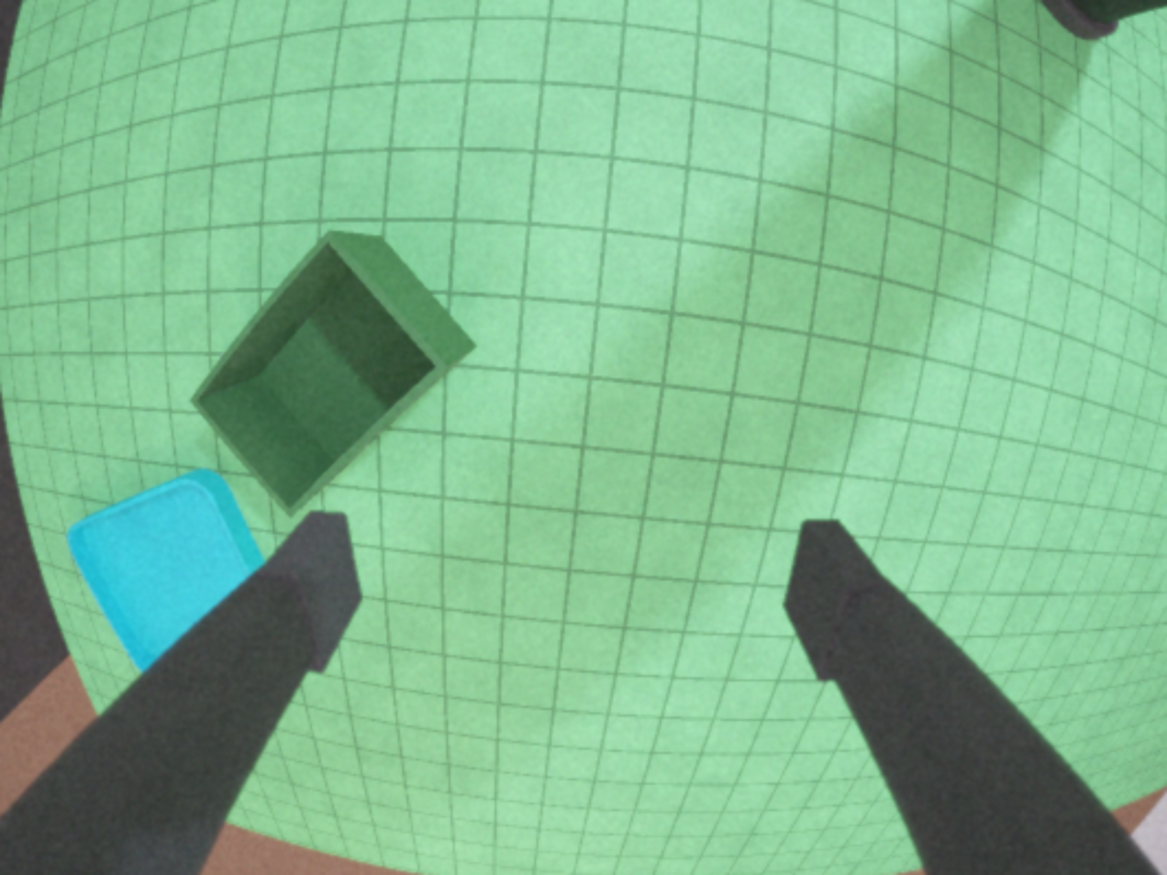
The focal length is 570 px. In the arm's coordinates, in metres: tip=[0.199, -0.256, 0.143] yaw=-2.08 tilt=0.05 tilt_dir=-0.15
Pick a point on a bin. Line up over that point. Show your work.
Bin: at (328, 366)
Going straight down, the gripper lands at: (583, 363)
Gap right in the picture ≈ -0.148 m
Gap up in the picture ≈ 0.001 m
Picture right, in the arm's axes = (cos(yaw), sin(yaw)) = (cos(-2.08), sin(-2.08)) = (-0.487, -0.873)
Picture up, in the arm's axes = (-sin(yaw), cos(yaw)) = (0.873, -0.487)
Move = gap right × picture right + gap up × picture up = -0.148 × (-0.487, -0.873) + 0.001 × (0.873, -0.487) = (0.073, 0.129) m
New position = tip + move = (0.199, -0.256) + (0.073, 0.129) = (0.272, -0.127) m
Distance to move = √(0.073² + 0.129²) = 0.148 m
Lined up to begin with (within 0.02 m)? 0.148 ≥ 0.02, so no
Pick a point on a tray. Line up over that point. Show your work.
Tray: at (163, 559)
Going straight down, the gripper lands at: (583, 363)
Gap right in the picture ≈ -0.321 m
Gap up in the picture ≈ -0.141 m
Picture right, in the arm's axes = (cos(yaw), sin(yaw)) = (cos(-2.08), sin(-2.08)) = (-0.487, -0.873)
Picture up, in the arm's axes = (-sin(yaw), cos(yaw)) = (0.873, -0.487)
Move = gap right × picture right + gap up × picture up = -0.321 × (-0.487, -0.873) + (-0.141) × (0.873, -0.487) = (0.033, 0.349) m
New position = tip + move = (0.199, -0.256) + (0.033, 0.349) = (0.232, 0.093) m
Distance to move = √(0.033² + 0.349²) = 0.351 m
Lined up to begin with (within 0.02 m)? 0.351 ≥ 0.02, so no
